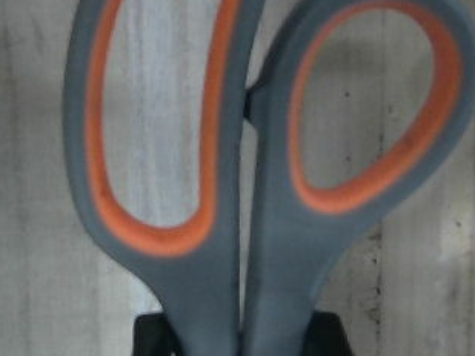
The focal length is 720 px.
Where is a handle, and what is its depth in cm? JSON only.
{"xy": [188, 261], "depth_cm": 13.8}
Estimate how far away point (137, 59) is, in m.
0.205
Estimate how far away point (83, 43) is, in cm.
14.4
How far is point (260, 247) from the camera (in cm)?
13.9
